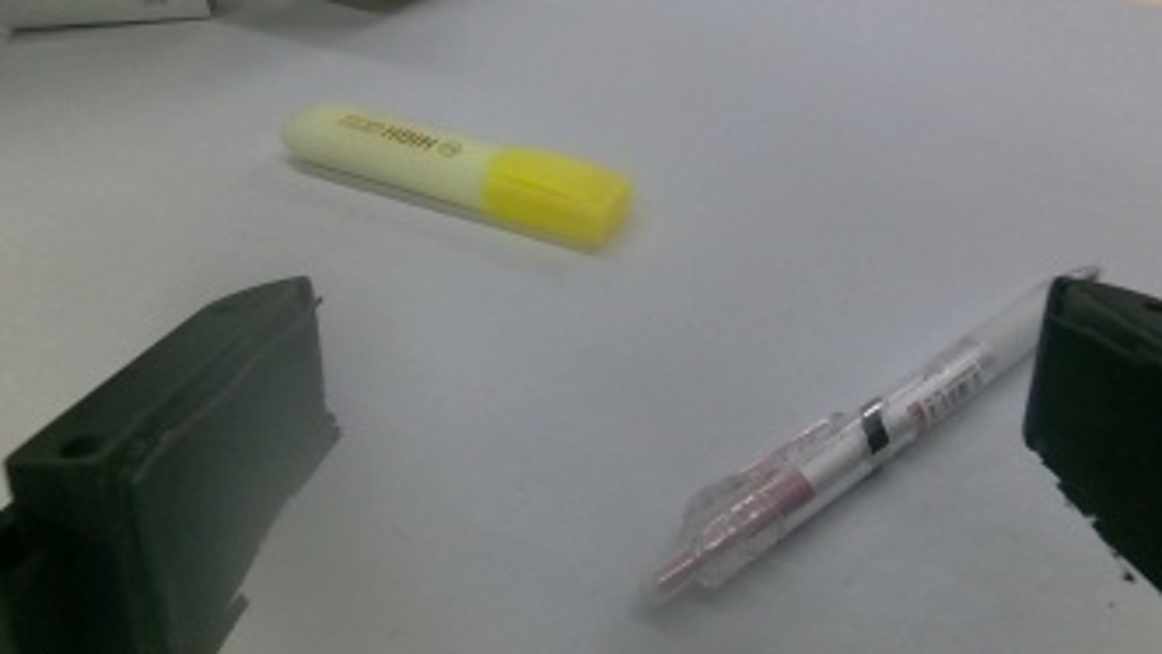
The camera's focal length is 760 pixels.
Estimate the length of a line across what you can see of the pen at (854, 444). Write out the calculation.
Physical size ≈ 1.5 cm
Opposite edges: (833, 415), (873, 469)
Apparent size = √((873 - 833)² + (469 - 415)²) = 67 px
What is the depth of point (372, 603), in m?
0.143
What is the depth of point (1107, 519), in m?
0.080
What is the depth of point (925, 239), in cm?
22.1
